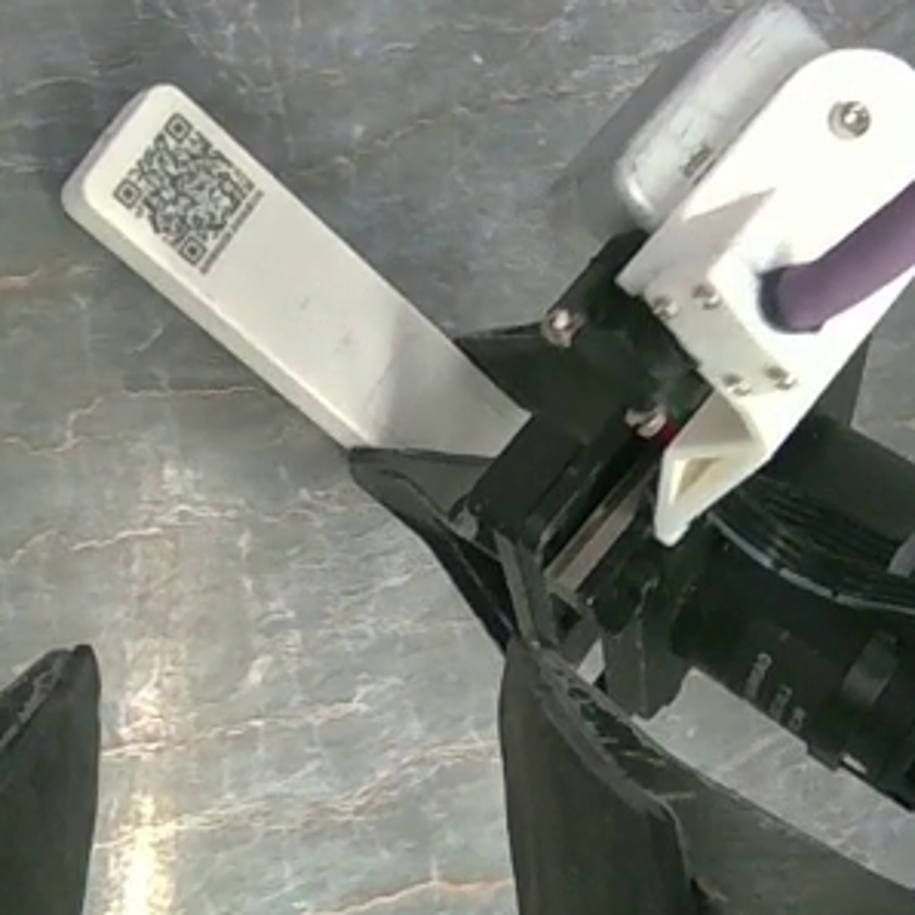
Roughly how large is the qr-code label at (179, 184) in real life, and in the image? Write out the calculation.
Real span: about 2.6 cm
Opposite edges: (145, 154), (232, 232)
Span in the image = sqrt((232 - 145)^2 + (232 - 154)^2) = 117 px
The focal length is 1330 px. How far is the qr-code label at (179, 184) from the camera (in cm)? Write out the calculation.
Distance from the camera = focal length * real span / span in the image = 1330 * 2.6 / 117 = 29.6 cm
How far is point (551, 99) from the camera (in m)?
0.361
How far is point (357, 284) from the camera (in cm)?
31.7
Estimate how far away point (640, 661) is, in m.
0.253
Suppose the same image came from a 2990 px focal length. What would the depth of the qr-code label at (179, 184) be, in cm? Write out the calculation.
Distance from the camera = focal length * real span / span in the image = 2990 * 2.6 / 117 = 66.4 cm
